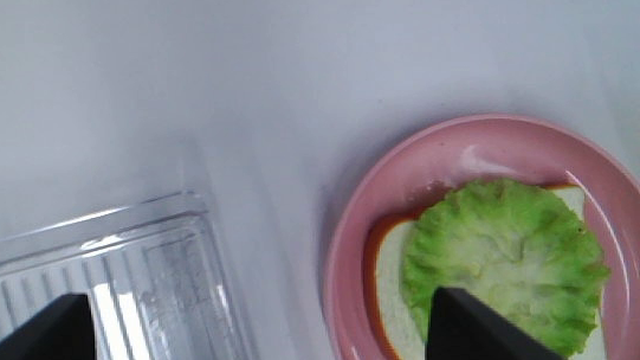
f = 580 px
[request] From the middle of the image, which direction, left or right, should a sideways sweep go so that it reaches the border having never met the plate at pixel (530, 150)?
[reply] left
[request] Which way should the gripper drift, right or left, to steer clear of the plate at pixel (530, 150)?
[reply] left
